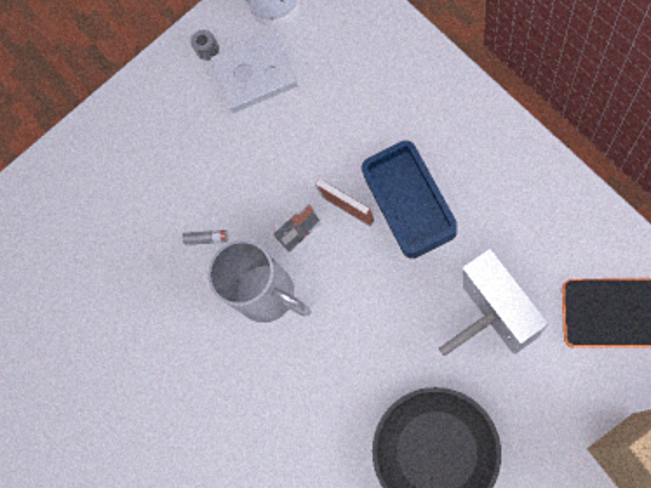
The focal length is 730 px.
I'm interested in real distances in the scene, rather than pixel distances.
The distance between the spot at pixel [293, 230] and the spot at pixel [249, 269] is 3in.
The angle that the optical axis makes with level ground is 71°.
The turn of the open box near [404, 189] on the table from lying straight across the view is 65°.
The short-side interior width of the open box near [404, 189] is 2in.
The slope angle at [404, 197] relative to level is 0°.
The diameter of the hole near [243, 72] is 1in.
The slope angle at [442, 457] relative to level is 0°.
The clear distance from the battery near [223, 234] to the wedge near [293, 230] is 2in.
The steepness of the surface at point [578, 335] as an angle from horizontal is 1°.
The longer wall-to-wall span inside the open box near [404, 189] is 4in.
